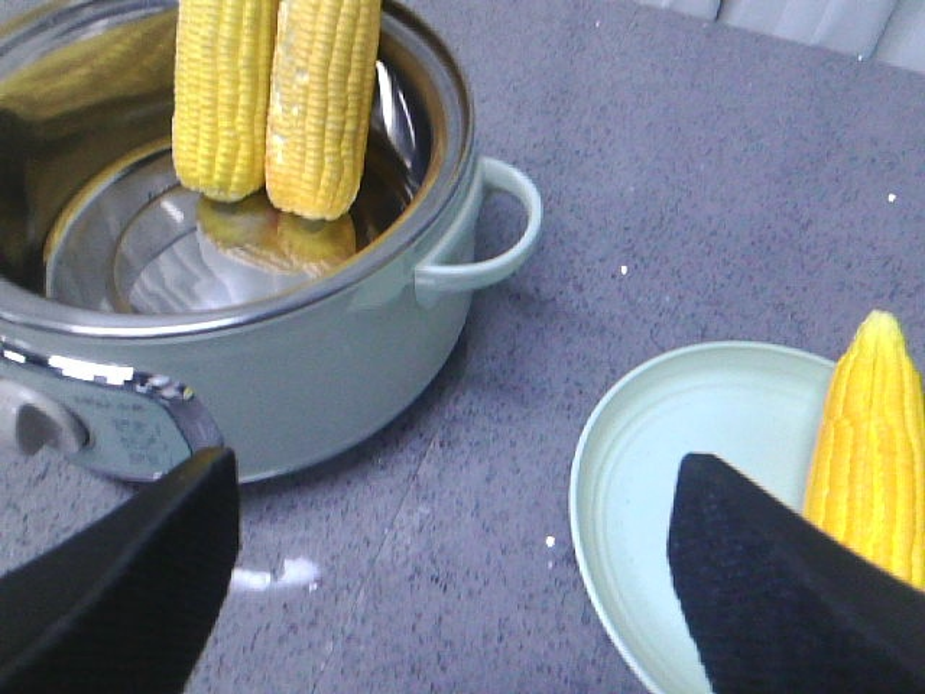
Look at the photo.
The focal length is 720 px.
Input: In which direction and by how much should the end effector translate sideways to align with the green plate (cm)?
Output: It's 14.6 cm to the right.
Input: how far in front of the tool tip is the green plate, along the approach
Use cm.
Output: About 23.3 cm.
